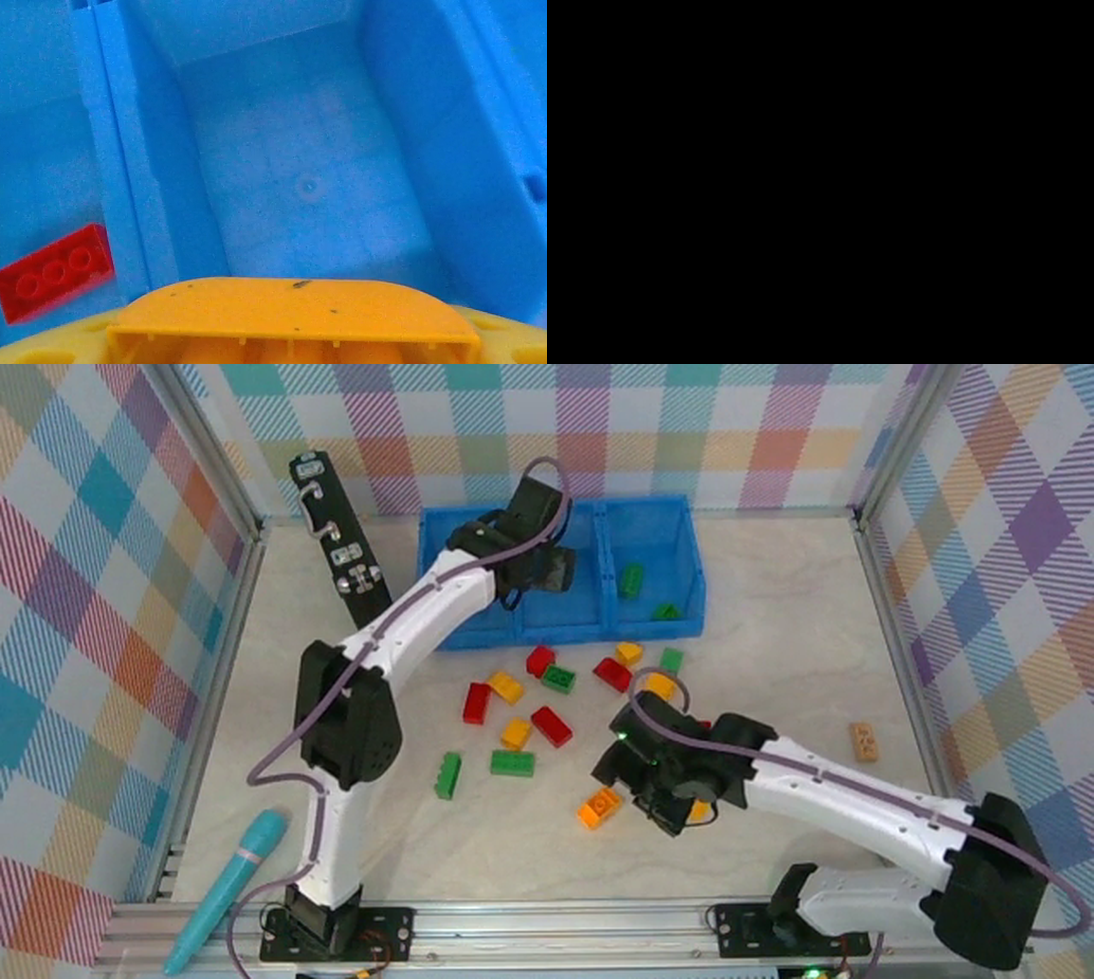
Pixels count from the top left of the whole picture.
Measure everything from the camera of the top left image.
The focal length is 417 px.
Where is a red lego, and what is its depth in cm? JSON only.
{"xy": [53, 272], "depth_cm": 23.5}
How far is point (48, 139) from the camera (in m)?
0.28
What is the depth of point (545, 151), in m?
0.16
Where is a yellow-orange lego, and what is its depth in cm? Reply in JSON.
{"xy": [293, 336], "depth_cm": 6.5}
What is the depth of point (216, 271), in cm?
21.7
